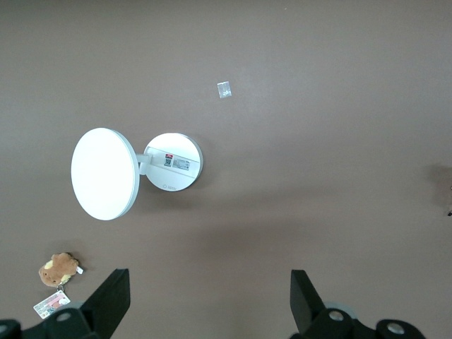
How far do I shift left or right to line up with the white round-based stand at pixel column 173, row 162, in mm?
Left 101 millimeters.
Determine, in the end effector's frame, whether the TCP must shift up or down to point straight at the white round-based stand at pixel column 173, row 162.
Up.
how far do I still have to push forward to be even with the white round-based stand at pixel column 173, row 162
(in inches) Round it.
Around 15 inches.
